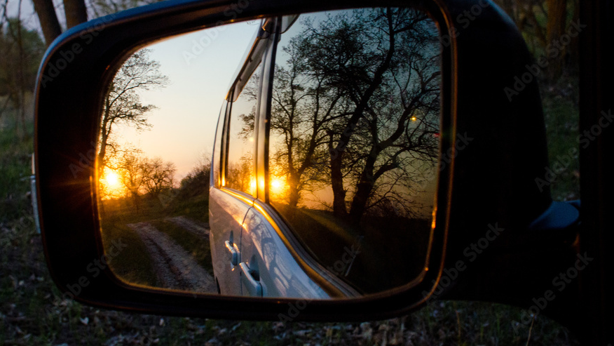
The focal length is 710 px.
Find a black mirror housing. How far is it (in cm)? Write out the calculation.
Position in the image: (467, 142)
Edges: (38, 142), (543, 146)
Apparent size = sqrt((543 - 38)^2 + (146 - 142)^2) = 505 px
Physical size: about 25.0 cm
Distance from the camera = focal length * physical size / apparent size = 710 * 25.0 / 505 = 35.1 cm
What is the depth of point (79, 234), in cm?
43.6
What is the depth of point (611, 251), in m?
0.299
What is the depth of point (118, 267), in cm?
45.4
